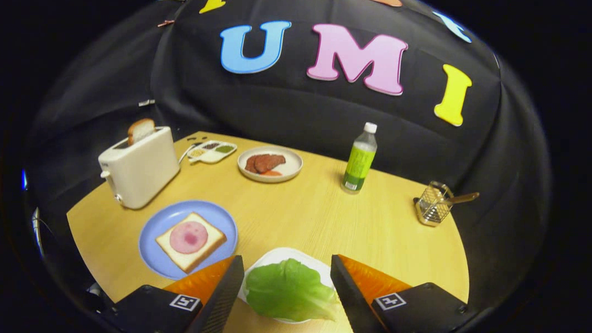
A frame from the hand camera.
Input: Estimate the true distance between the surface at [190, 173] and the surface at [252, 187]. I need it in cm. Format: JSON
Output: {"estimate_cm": 21.2}
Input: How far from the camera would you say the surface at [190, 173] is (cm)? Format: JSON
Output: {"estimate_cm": 48.1}
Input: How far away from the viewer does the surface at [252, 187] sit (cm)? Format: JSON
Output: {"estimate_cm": 45.7}
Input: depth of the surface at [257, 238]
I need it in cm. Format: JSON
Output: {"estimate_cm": 31.0}
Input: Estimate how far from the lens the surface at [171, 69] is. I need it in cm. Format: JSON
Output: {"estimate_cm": 70.2}
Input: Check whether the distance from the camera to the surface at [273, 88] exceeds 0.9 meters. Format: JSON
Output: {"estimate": false}
